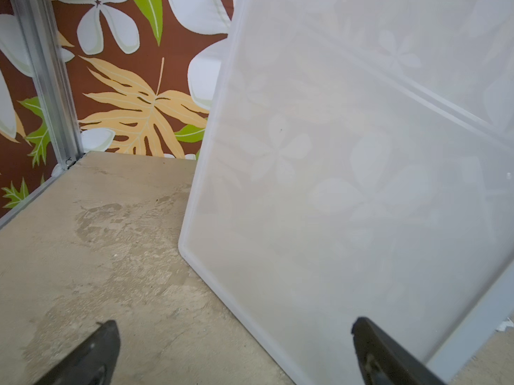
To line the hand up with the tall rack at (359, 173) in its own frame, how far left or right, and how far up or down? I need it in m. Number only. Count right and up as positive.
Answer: (+0.075, +0.035)
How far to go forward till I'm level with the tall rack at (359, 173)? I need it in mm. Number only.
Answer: 75
